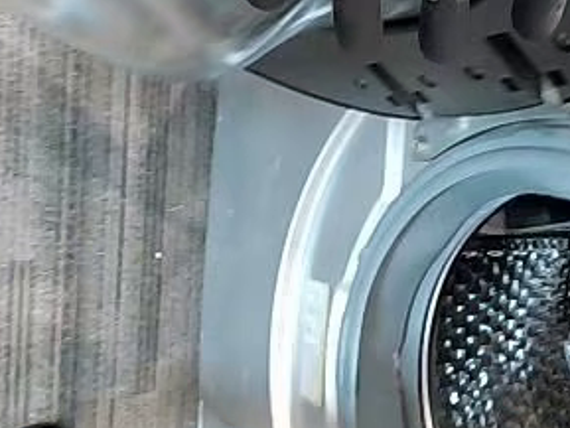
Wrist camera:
In this image, the depth of point (501,103) is roughly 29.2 centimetres.
In this image, the depth of point (62,103) is roughly 58.6 centimetres.
In this image, the depth of point (286,20) is roughly 25.3 centimetres.
In this image, the depth of point (365,12) is roughly 17.1 centimetres.
In this image, the depth of point (529,144) is roughly 29.5 centimetres.
In this image, the depth of point (2,38) is roughly 56.1 centimetres.
The estimated depth of point (503,93) from the camera is 28.3 centimetres.
Point (503,93) lies at a distance from point (365,12) of about 14.0 centimetres.
